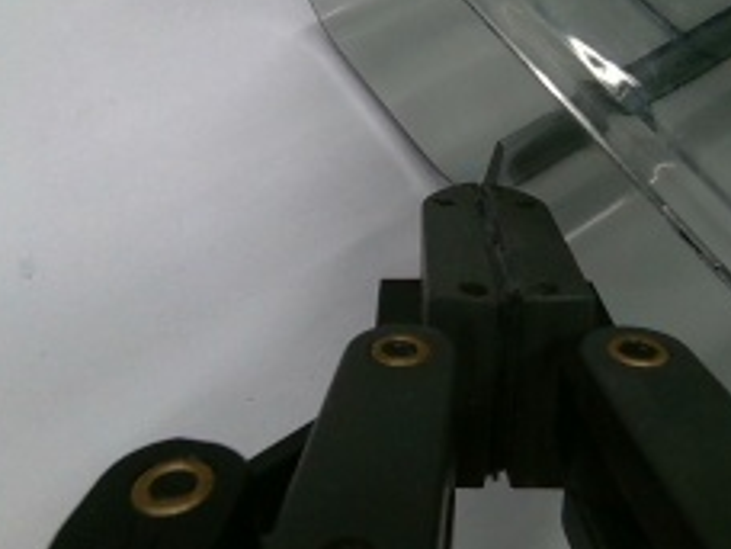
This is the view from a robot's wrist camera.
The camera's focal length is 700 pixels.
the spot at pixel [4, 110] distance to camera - 13.3 cm
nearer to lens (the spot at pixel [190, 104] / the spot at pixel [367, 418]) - the spot at pixel [367, 418]
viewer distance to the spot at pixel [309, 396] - 11.1 cm
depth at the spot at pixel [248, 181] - 12.6 cm
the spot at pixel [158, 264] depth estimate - 12.1 cm
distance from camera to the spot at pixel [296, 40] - 13.9 cm
